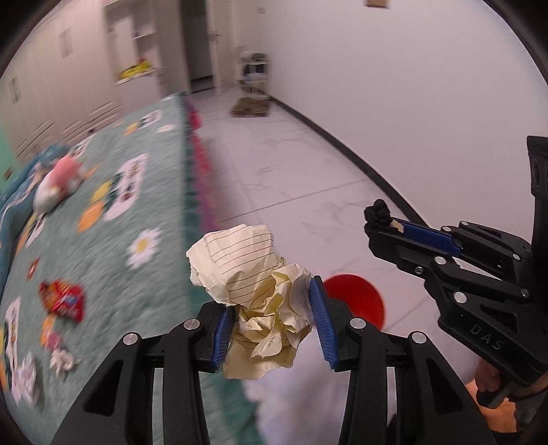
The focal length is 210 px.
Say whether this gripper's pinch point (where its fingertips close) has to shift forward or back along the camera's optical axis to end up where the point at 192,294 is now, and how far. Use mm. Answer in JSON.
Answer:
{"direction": "forward", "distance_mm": 125}

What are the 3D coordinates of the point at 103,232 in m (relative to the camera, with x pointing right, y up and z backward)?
(-0.358, 0.005, -0.341)

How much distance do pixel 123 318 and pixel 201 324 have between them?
270mm

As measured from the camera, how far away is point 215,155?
1.428 m

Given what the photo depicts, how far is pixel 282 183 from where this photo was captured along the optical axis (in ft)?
3.960

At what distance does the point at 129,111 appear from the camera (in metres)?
1.435

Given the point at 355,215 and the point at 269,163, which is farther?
the point at 269,163

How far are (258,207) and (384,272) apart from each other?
704 mm

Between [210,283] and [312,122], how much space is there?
187.6 cm

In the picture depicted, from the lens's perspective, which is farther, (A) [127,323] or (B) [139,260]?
(B) [139,260]

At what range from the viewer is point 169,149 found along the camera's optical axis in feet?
1.740

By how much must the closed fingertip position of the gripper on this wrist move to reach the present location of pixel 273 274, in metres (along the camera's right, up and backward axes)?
(0.001, 0.016, 0.032)

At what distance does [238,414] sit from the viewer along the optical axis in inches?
6.48

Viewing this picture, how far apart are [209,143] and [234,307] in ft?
5.674

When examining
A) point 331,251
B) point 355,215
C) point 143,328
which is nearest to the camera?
point 143,328

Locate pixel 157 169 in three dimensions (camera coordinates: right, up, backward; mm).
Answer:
(-291, 165, -454)

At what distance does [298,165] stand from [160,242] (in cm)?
116.4

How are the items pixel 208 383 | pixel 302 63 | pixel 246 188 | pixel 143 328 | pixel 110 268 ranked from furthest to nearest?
pixel 302 63 > pixel 246 188 > pixel 110 268 > pixel 143 328 > pixel 208 383

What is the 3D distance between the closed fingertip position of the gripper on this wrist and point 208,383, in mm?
154

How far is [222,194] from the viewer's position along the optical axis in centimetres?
115.9

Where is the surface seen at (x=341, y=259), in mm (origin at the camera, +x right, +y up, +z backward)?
(305, -107, -897)

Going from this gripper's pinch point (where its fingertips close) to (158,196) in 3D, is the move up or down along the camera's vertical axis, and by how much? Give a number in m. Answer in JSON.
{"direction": "up", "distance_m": 0.115}

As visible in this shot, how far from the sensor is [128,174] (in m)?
0.460

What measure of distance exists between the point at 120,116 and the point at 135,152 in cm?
164.9

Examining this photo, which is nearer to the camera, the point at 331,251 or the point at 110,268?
the point at 110,268

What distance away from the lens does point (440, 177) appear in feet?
2.478

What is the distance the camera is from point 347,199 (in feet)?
3.701
